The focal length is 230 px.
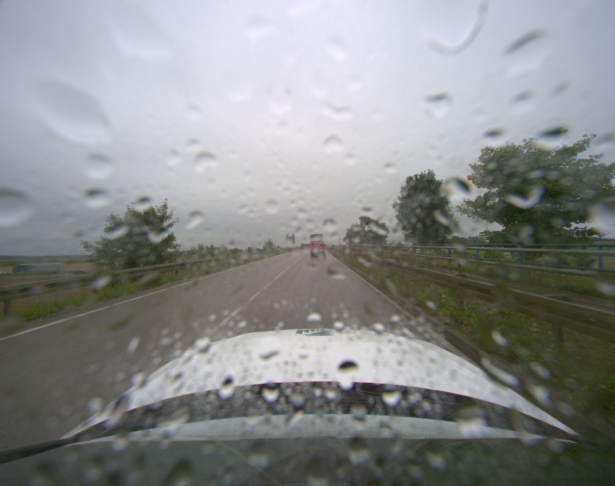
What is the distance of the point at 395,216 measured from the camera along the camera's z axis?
70.1 ft

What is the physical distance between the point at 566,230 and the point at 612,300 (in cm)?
551

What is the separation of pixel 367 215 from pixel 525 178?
95.6ft

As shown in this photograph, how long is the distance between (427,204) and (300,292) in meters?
15.4

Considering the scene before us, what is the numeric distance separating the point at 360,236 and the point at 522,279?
4279 centimetres

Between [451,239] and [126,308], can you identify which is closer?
[126,308]

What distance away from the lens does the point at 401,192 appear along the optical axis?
67.1ft

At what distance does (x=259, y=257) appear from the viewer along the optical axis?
25.1 meters

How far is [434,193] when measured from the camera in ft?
61.9

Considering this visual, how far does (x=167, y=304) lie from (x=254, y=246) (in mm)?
15627

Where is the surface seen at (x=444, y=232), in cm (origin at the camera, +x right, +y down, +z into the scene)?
(1119, -73, 1940)

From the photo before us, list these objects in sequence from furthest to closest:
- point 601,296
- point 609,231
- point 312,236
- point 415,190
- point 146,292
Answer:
point 312,236
point 415,190
point 609,231
point 146,292
point 601,296

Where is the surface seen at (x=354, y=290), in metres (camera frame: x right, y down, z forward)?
(1.36, 1.52, 7.34)

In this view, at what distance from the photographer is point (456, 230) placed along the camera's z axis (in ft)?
64.8

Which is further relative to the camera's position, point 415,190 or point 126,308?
point 415,190

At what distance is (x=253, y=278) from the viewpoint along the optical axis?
10.2 meters

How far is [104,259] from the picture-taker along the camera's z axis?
46.1 ft

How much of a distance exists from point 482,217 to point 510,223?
114 centimetres

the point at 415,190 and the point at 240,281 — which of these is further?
the point at 415,190

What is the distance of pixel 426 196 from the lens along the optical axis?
59.4 feet

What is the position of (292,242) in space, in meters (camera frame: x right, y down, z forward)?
(-6.31, 0.41, 77.10)

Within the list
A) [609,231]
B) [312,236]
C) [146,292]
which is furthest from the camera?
[312,236]

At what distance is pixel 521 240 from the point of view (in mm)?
9681
